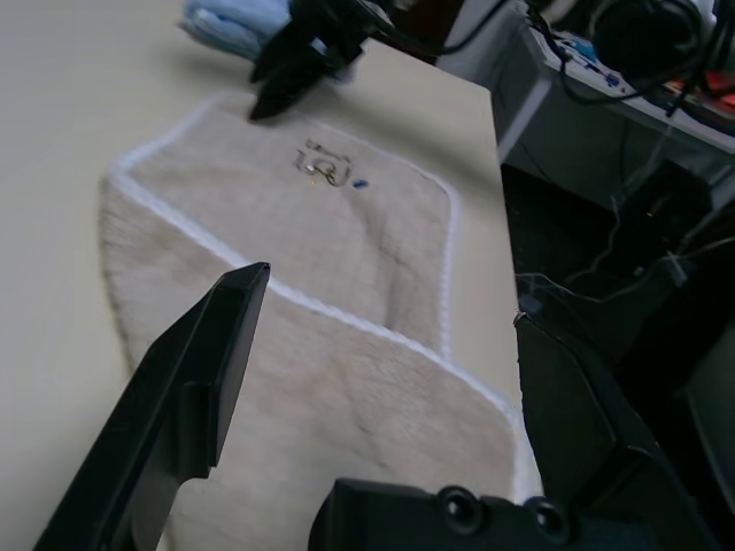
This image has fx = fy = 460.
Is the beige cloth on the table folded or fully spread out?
Partly folded over
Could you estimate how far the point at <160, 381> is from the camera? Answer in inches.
3.0 in
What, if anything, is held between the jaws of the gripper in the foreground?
The gripper in the foreground is not holding anything between its jaws.
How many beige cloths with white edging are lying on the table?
One cloth
